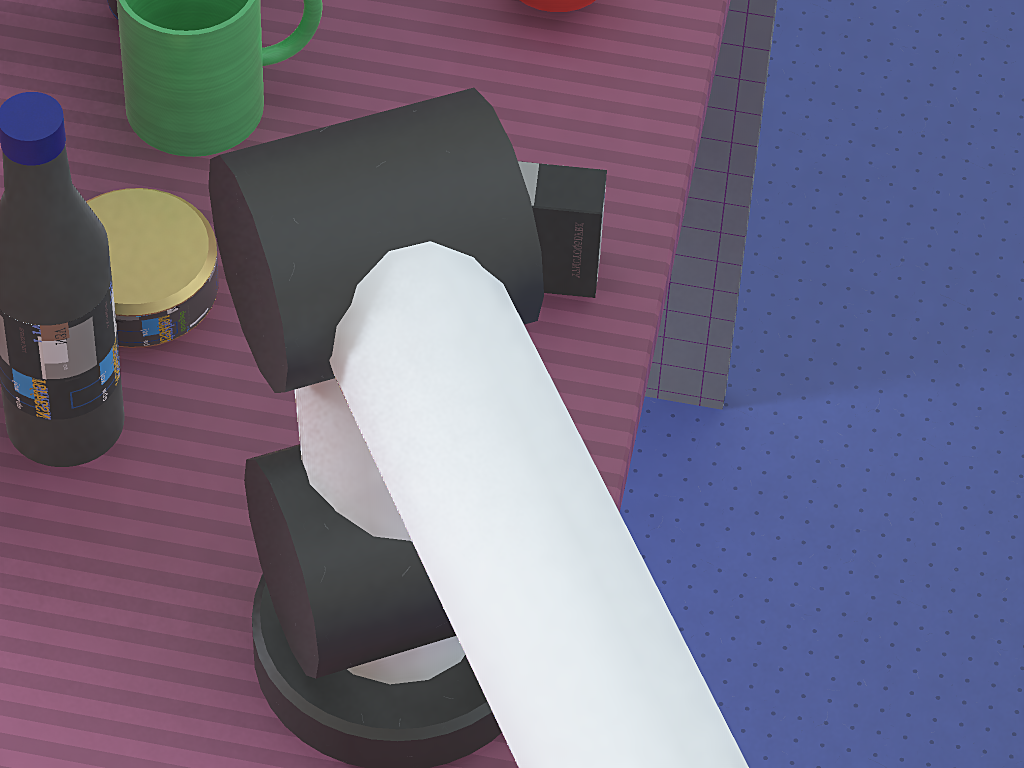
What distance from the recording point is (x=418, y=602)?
1.597 meters

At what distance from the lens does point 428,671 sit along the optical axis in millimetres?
1663

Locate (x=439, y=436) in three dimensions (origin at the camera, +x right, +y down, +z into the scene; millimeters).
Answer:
(-29, 21, 1427)

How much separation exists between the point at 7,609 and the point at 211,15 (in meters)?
0.376

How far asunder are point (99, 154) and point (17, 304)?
243mm

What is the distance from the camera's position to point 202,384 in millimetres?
1815

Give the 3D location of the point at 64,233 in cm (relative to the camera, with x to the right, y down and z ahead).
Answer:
(-20.9, -7.0, 165.7)

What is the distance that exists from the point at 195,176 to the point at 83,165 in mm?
61

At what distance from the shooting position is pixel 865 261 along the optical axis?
291.8 cm

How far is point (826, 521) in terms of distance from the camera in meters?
2.757

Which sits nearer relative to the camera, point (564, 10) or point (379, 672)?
point (379, 672)

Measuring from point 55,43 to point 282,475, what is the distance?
451mm

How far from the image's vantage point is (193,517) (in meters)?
1.764

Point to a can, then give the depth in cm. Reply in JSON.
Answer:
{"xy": [157, 264], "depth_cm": 181.7}

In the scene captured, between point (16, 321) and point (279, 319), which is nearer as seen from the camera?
point (279, 319)

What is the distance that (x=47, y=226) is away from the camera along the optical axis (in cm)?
165.1

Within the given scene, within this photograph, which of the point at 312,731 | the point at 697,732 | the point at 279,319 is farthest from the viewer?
the point at 312,731

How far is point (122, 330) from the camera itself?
1.811 m
